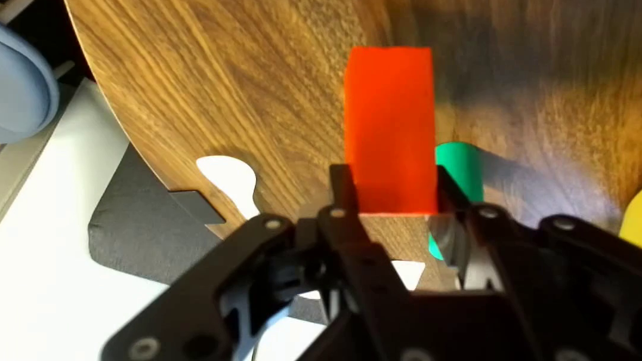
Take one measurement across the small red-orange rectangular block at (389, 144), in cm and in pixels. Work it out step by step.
Real size ≈ 6.1 cm
Edges: (389, 47), (390, 217)
Apparent size = √((390 − 389)² + (217 − 47)²) = 170 px
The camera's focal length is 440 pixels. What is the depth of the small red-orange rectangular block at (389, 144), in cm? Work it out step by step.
Depth = focal length × real size / apparent size = 440 × 6.1 / 170 = 15.8 cm
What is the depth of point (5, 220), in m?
1.414
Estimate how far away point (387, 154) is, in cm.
15.3
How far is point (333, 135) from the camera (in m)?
0.261
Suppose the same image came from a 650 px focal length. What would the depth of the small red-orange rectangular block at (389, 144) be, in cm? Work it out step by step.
Depth = focal length × real size / apparent size = 650 × 6.1 / 170 = 23.3 cm
